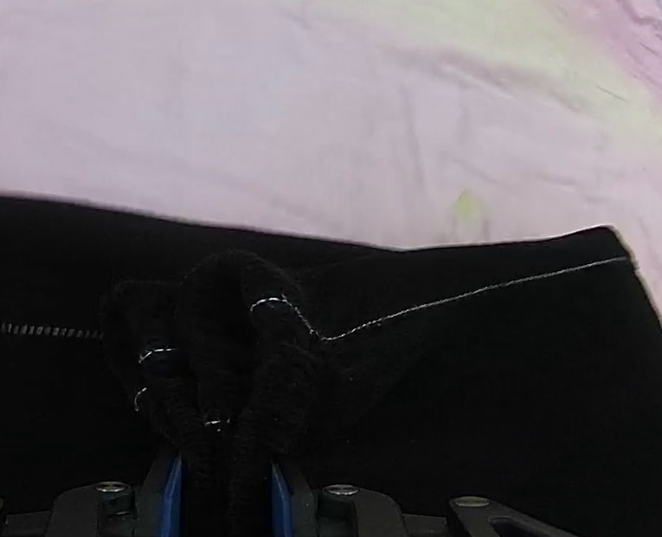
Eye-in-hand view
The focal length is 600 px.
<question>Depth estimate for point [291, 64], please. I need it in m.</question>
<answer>Around 0.347m.</answer>
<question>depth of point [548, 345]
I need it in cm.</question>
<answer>It's roughly 22.2cm from the lens.</answer>
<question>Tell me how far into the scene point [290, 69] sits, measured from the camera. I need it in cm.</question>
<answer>The camera is 34.3cm from point [290, 69].</answer>
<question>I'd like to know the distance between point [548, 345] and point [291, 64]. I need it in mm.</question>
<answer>They're about 224mm apart.</answer>
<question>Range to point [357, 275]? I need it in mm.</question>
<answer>198mm from the camera.</answer>
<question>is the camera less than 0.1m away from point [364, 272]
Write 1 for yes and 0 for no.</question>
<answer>0</answer>
